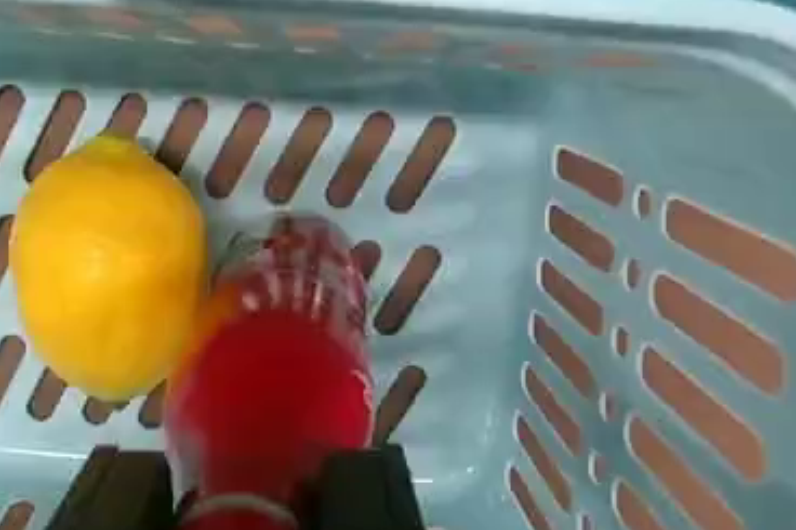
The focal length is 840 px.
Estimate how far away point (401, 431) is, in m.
0.32
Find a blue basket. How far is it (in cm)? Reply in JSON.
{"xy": [647, 154], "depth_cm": 20.9}
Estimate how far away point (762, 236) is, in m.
0.17
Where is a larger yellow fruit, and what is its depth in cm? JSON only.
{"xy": [109, 258], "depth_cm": 25.2}
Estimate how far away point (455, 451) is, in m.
0.32
